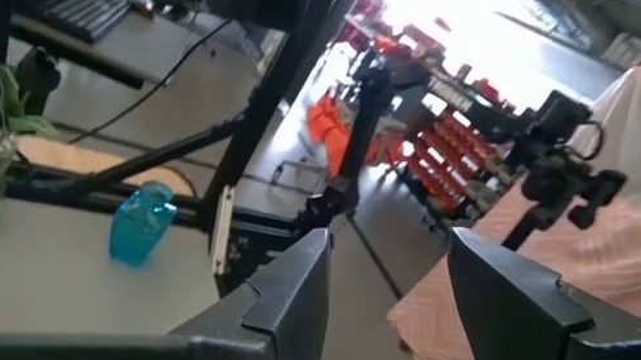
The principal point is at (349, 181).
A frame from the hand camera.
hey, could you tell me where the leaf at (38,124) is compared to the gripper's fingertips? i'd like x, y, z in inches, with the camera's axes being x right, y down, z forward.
(-12.5, -2.9, 11.8)
